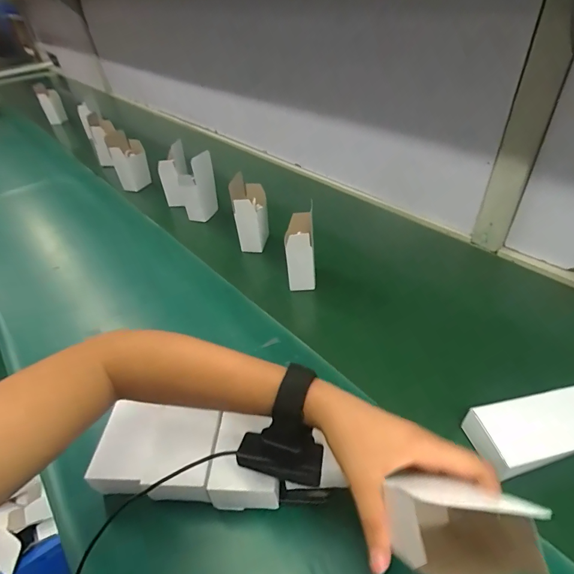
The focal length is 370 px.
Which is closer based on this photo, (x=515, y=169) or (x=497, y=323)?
(x=497, y=323)

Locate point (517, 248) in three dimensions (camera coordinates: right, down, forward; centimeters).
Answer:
(41.3, -6.8, 65.6)

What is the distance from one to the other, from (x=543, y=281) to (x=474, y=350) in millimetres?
206

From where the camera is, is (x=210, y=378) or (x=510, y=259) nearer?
(x=210, y=378)

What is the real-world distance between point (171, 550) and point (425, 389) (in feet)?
1.231

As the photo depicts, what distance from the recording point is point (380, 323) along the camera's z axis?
53.7 centimetres

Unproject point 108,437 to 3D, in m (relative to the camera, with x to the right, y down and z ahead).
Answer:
(-0.192, 0.162, 0.395)

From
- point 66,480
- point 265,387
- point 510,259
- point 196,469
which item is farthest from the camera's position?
point 510,259

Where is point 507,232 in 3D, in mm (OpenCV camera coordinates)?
(394, -97, 655)

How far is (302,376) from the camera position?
0.974 feet

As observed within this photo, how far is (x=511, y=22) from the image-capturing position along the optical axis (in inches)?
28.31

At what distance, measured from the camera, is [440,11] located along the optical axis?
709mm

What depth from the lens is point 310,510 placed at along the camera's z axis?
0.396 meters

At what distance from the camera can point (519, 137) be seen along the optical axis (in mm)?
578

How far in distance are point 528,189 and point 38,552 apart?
108.0cm

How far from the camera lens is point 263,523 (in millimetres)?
394

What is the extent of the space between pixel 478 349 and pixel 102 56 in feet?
6.869

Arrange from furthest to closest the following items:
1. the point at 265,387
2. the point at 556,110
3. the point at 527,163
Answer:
1. the point at 527,163
2. the point at 556,110
3. the point at 265,387

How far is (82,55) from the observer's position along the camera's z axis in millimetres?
2000

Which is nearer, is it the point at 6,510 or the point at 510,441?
the point at 510,441

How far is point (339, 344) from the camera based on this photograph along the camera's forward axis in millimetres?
549

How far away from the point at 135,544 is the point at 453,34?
1.008 metres
